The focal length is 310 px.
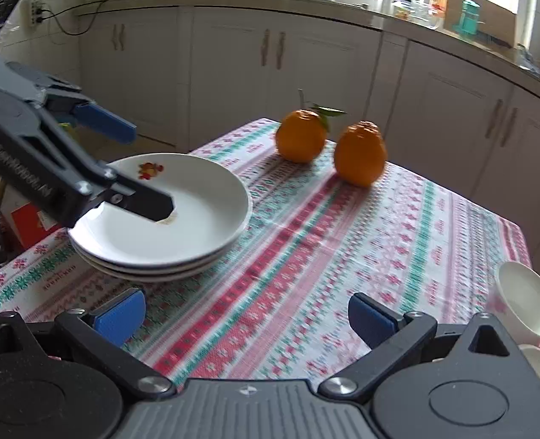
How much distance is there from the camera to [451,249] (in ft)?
1.21

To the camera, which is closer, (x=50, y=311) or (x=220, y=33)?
(x=50, y=311)

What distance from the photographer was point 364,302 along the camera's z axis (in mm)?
118

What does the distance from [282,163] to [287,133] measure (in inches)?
1.89

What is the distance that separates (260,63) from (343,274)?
994 mm

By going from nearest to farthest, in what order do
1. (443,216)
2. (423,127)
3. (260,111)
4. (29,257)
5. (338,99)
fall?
(29,257), (443,216), (423,127), (338,99), (260,111)

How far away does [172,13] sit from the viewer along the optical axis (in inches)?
42.57

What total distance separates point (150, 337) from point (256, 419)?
203 millimetres

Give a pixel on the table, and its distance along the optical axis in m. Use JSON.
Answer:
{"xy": [301, 268], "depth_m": 0.308}

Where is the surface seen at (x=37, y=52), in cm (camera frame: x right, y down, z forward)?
(-120.0, -89.1, 115.0)

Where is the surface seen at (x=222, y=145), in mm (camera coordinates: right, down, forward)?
(-75, -119, 494)

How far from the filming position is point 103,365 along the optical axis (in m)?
0.06

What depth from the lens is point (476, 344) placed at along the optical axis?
0.243 feet

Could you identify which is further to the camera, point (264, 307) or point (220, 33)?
point (220, 33)

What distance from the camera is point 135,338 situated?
21.7 centimetres

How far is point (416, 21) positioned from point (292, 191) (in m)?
0.95

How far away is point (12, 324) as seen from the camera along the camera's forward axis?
6.5 centimetres

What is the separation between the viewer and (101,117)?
0.21 meters
